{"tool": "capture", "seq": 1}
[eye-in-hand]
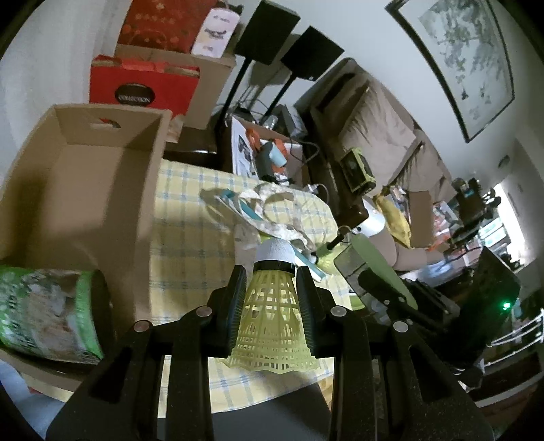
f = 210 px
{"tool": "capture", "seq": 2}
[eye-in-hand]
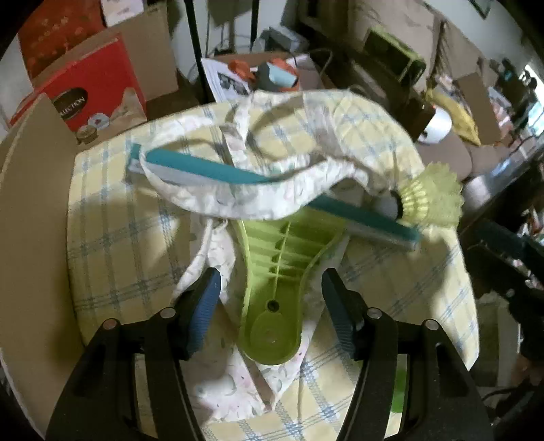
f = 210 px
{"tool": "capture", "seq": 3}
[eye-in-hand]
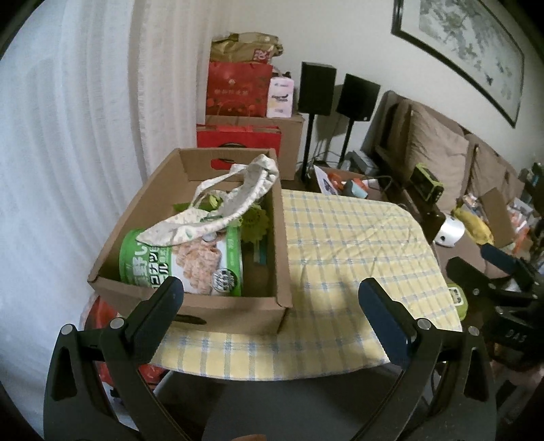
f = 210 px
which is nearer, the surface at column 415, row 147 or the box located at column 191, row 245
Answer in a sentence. The closer one is the box located at column 191, row 245.
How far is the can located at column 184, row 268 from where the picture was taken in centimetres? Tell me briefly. About 20.1 cm.
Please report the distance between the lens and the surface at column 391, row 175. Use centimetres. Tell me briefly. Approximately 87.3 cm.
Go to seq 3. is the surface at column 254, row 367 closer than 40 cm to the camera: Yes.
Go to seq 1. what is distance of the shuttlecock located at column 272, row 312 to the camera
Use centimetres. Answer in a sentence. That's 10.0 cm.
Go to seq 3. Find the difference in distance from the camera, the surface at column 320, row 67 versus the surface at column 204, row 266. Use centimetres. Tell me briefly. 43.5 cm, approximately.
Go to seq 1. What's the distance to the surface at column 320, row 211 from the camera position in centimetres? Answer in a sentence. The depth is 48.2 cm.
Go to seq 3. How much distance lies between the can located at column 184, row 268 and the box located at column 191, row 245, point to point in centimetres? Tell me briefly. Estimated: 2.7 cm.
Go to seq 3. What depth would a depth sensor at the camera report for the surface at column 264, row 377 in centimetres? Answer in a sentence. It's roughly 19.5 cm from the lens.
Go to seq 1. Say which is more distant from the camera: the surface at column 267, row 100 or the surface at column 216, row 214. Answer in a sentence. The surface at column 267, row 100 is deeper.
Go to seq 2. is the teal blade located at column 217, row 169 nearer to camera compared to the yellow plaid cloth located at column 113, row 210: Yes.
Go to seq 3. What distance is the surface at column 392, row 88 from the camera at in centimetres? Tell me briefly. Roughly 89.0 cm.
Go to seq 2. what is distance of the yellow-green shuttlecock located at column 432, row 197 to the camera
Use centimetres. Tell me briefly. Around 13.4 cm.
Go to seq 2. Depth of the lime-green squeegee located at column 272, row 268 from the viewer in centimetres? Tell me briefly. 12.6 cm from the camera.
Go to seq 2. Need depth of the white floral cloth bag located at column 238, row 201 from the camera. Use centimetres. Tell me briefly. Close to 9.2 cm.
